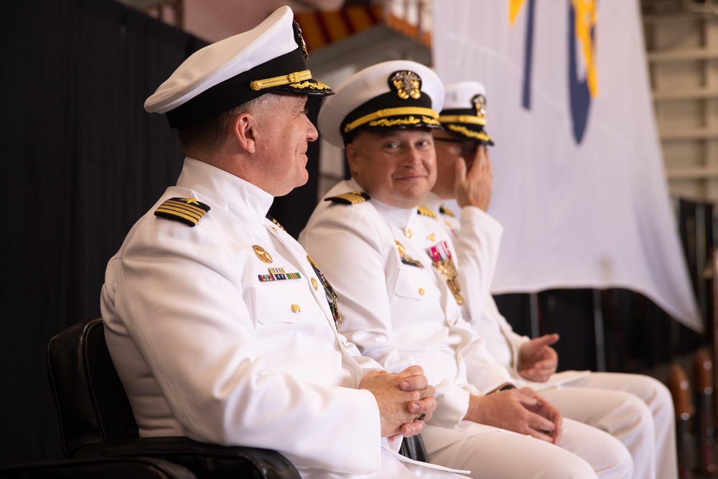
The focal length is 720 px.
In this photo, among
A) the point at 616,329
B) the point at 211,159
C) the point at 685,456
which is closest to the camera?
the point at 211,159

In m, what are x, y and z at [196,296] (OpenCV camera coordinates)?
(-0.26, 0.09, 1.13)

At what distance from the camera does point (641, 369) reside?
24.0ft

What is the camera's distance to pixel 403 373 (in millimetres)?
1354

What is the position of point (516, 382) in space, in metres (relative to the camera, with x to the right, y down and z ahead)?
(0.47, 0.43, 2.15)

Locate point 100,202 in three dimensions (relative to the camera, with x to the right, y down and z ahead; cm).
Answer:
(-80, -11, 222)

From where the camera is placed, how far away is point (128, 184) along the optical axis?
2318mm

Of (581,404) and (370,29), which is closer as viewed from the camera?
(581,404)

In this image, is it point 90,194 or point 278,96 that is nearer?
point 278,96

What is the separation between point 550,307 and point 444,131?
11.7ft

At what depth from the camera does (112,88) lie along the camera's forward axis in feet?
7.37

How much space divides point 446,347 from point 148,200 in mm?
1125

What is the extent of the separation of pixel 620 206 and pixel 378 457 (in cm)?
359

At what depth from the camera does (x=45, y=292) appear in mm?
2088

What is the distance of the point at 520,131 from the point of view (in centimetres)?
318

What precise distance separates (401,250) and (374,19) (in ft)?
12.1

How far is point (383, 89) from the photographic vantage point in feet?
6.55

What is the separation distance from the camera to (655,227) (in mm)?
5035

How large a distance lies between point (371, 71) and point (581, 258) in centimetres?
216

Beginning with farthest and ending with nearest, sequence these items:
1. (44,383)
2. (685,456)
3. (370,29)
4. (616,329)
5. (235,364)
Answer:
(616,329), (370,29), (685,456), (44,383), (235,364)

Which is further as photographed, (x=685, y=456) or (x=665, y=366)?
(x=665, y=366)

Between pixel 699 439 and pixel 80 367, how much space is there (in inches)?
127

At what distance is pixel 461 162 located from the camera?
7.77 feet
